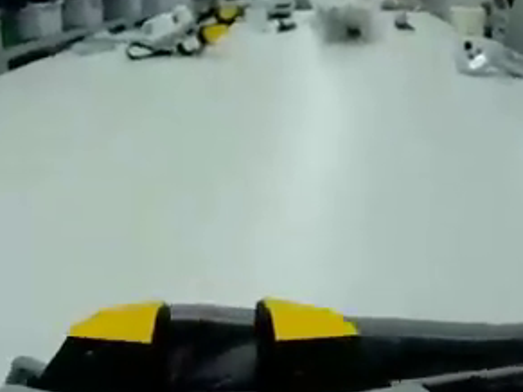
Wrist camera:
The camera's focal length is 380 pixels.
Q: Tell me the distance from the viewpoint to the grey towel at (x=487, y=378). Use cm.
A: Estimated at 11.8 centimeters.
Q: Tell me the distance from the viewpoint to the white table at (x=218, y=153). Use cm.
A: Estimated at 31.8 centimeters.
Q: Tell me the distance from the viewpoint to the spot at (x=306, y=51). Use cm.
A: Estimated at 68.3 centimeters.
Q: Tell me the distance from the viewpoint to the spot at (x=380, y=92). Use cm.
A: Estimated at 43.7 centimeters.
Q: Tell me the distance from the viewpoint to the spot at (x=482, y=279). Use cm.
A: Estimated at 17.2 centimeters.
